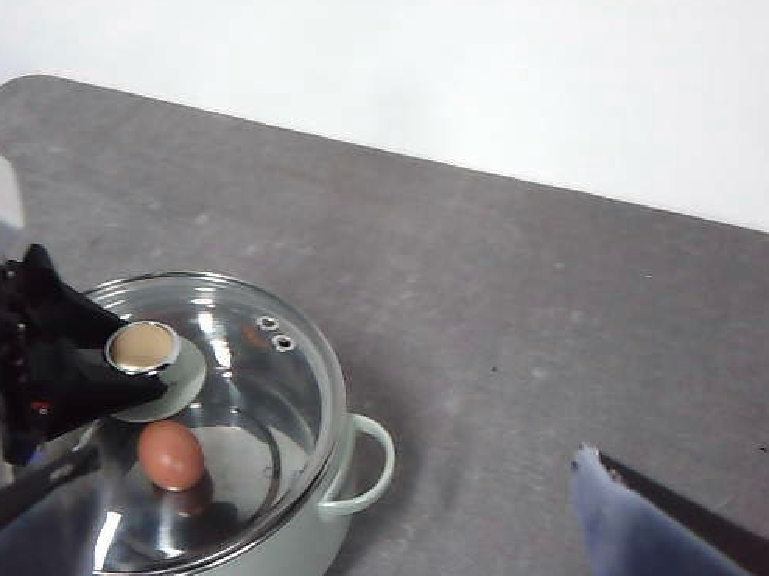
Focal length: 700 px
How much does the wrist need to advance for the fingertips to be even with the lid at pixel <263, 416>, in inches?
About 14.8 in
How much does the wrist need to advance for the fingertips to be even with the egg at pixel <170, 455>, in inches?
About 11.6 in
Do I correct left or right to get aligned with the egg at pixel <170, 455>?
Left
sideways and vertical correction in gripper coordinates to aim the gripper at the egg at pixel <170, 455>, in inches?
4.5 in left, then 7.0 in down
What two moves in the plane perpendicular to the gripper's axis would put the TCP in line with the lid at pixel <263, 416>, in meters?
0.060 m left, then 0.193 m down
